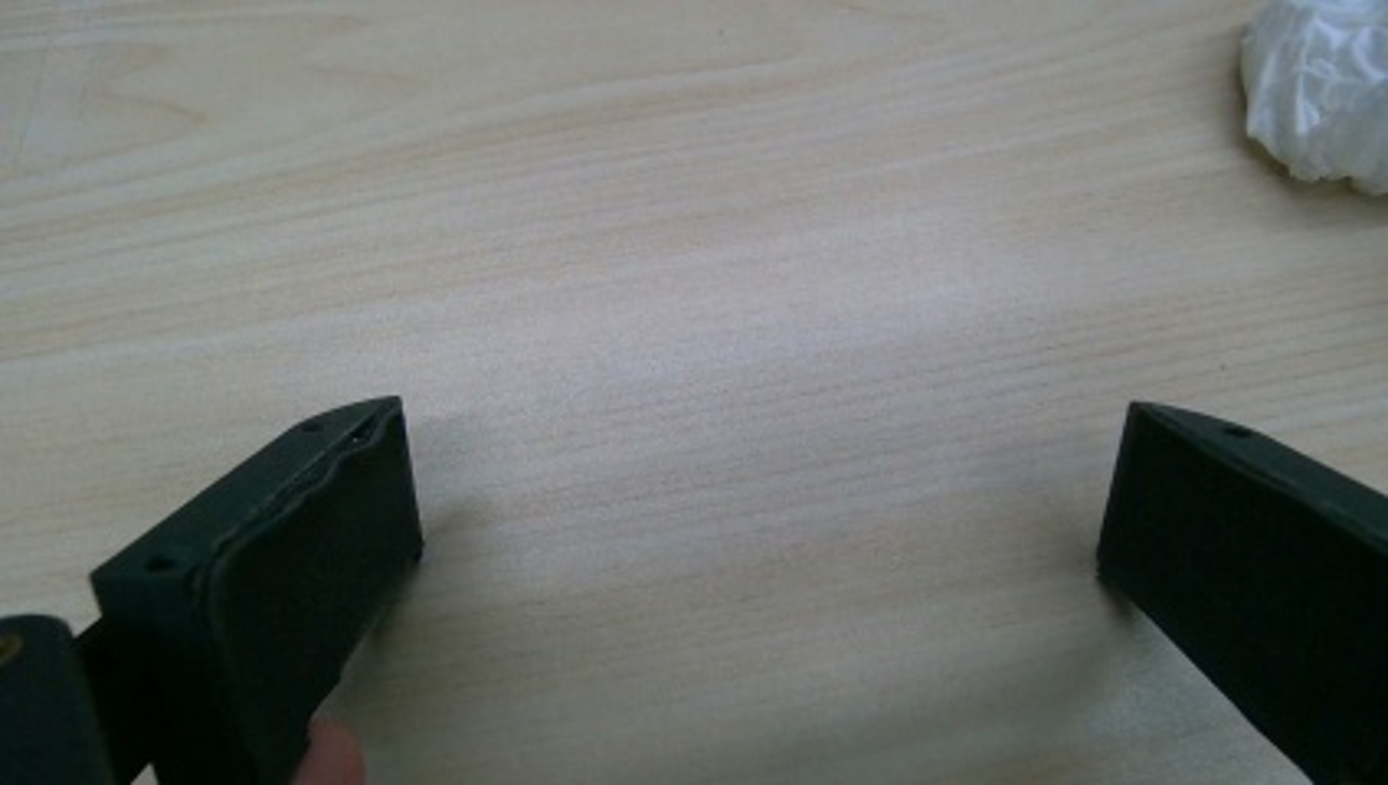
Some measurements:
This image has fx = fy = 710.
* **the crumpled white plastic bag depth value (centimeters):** 11.5
